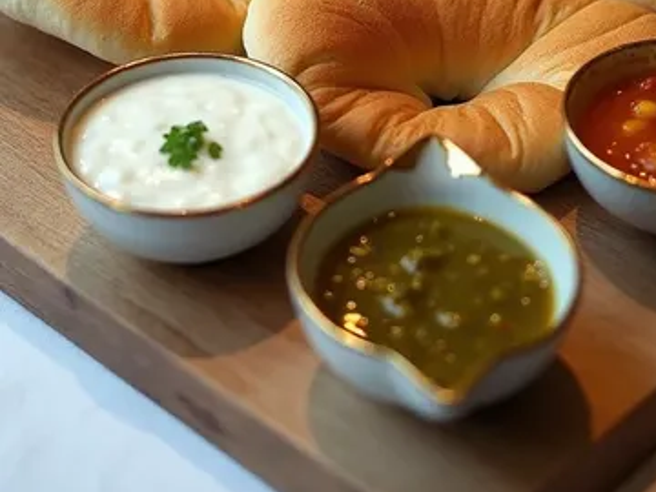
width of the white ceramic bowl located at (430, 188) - 8.0cm.
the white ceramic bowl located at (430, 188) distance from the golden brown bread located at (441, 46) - 8.7cm.
